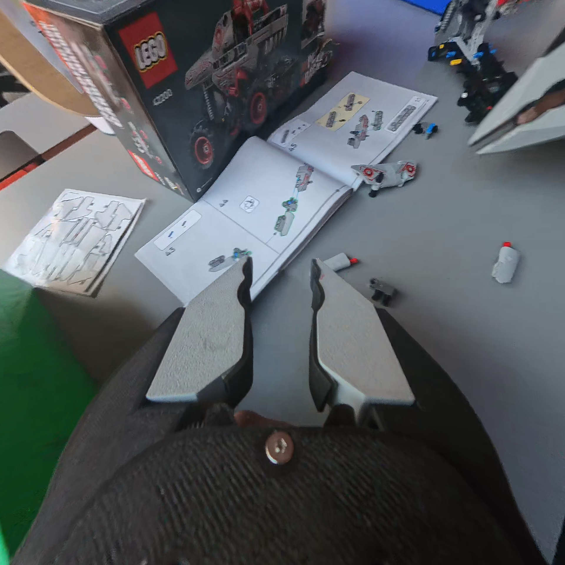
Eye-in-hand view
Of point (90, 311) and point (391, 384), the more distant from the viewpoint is point (90, 311).
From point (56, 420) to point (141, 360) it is 10.6 cm.
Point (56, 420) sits 12.6 cm from the camera.
